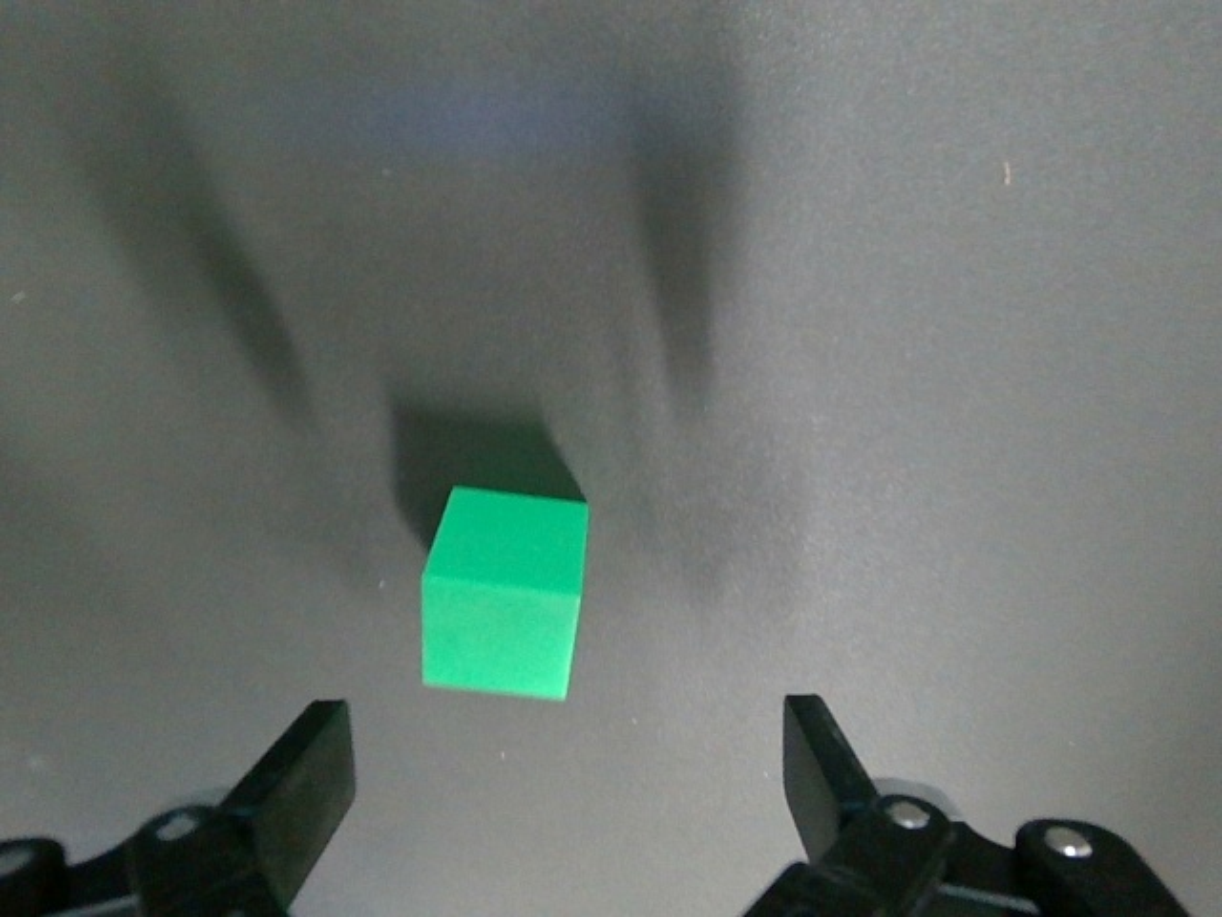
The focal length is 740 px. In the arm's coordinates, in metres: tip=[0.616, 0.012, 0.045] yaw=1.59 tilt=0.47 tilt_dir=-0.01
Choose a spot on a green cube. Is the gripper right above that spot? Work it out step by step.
Green cube: at (506, 558)
Going straight down, the gripper lands at: (581, 598)
Offset right in the picture ≈ -0.013 m
Offset up in the picture ≈ 0.033 m
Picture right, in the arm's axes = (cos(yaw), sin(yaw)) = (cos(1.59), sin(1.59)) = (-0.019, 1.000)
Picture up, in the arm's axes = (-sin(yaw), cos(yaw)) = (-1.000, -0.019)
Move = offset right × picture right + offset up × picture up = -0.013 × (-0.019, 1.000) + 0.033 × (-1.000, -0.019) = (-0.033, -0.014) m
Goal = tip + move = (0.616, 0.012) + (-0.033, -0.014) = (0.583, -0.002) m
Distance to move = √((-0.033)² + (-0.014)²) = 0.036 m
Lined up (within 0.02 m)? 0.036 ≥ 0.02, so no
